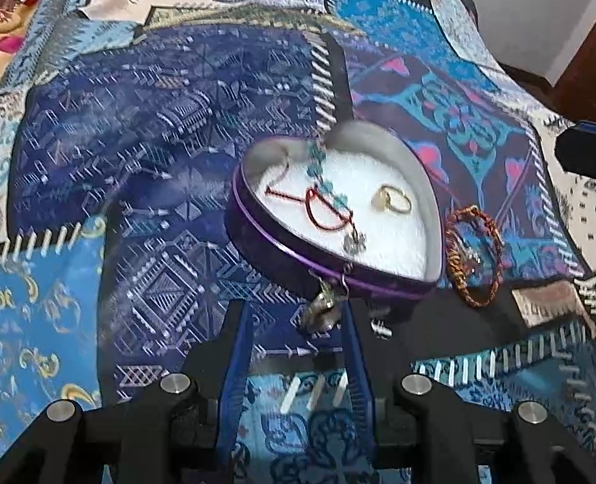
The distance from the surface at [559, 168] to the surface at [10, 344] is 16.8 in.
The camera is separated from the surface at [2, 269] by 6.5 in.
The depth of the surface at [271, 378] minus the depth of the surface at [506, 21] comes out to -52.5 in.
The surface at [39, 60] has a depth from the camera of 9.3 in.
